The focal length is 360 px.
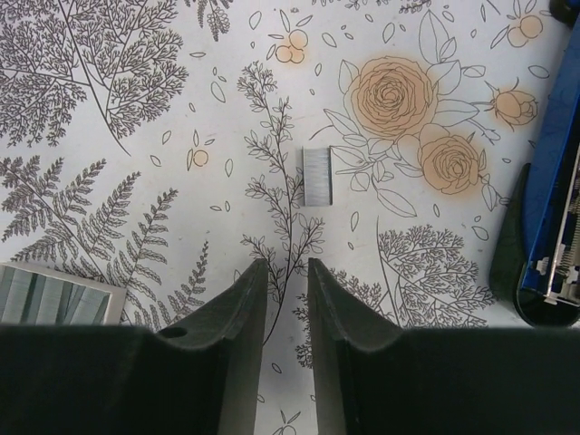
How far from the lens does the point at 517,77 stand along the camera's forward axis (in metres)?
0.162

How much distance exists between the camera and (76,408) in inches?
1.25

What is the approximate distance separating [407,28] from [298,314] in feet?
0.465

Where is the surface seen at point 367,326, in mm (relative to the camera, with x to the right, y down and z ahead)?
(17, 23, 79)

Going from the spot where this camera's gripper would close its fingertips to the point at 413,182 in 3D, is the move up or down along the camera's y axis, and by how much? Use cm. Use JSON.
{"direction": "up", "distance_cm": 3.7}

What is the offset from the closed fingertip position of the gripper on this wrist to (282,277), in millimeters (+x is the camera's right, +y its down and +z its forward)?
(-2, 6, 13)

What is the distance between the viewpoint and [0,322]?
0.158m

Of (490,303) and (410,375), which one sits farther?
(490,303)

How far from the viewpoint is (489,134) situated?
0.161 metres

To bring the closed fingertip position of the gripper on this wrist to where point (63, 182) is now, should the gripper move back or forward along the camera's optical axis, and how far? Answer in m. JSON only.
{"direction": "forward", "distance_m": 0.019}

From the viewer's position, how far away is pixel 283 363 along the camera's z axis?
0.160 m

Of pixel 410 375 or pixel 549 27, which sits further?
pixel 549 27

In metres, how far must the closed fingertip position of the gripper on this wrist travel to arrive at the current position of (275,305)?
0.024

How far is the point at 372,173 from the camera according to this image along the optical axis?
0.533 ft

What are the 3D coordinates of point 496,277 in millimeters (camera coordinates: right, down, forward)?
(88, 24, 151)

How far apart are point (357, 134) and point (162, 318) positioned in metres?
0.123

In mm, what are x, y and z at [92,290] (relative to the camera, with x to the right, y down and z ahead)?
(-87, 30, 155)

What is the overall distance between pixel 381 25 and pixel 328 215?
0.302 feet

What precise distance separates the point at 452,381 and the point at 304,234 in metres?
0.128

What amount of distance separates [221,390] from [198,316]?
0.019 m

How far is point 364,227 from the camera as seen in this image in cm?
16.1

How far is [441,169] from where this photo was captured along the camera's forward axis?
16.1cm

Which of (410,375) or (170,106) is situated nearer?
(410,375)

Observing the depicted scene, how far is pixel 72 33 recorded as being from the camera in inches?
6.71

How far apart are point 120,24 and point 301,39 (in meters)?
0.088
